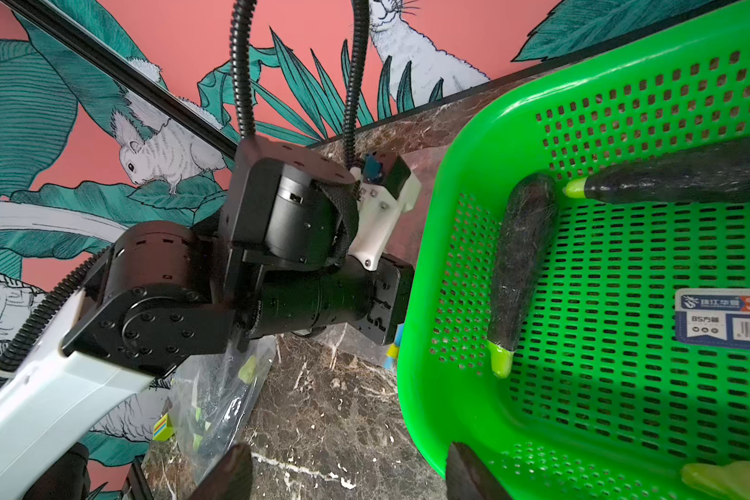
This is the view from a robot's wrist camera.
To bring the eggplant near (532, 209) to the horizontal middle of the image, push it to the left.
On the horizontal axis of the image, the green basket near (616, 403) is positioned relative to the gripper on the right.
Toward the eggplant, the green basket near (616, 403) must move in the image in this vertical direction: up.
